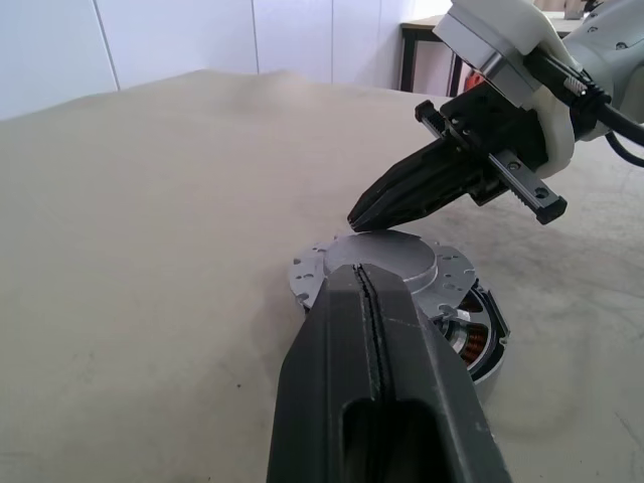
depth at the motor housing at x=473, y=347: 147 mm
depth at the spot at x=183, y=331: 178 mm
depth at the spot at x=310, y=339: 67 mm
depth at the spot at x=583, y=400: 146 mm
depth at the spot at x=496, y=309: 158 mm
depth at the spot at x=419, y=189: 197 mm
